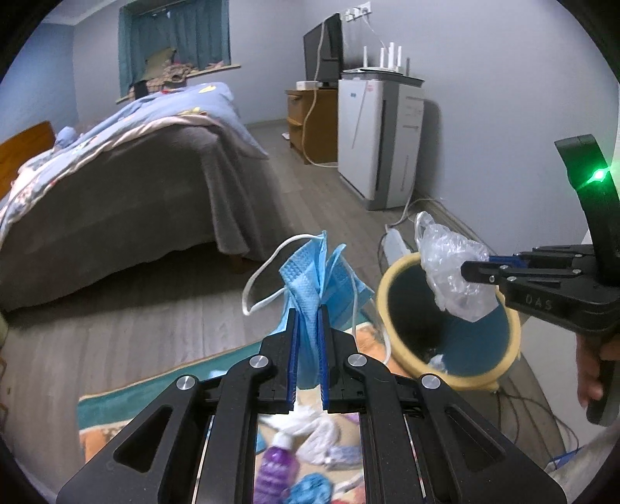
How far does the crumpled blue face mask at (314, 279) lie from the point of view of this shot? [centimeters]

12.5 centimetres

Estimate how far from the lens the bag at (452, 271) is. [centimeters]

18.6 centimetres

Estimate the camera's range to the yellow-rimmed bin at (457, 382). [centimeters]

22.1 centimetres

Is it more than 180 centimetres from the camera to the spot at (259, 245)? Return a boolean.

False

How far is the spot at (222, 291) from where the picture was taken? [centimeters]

69.0 centimetres

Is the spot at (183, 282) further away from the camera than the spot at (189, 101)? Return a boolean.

True

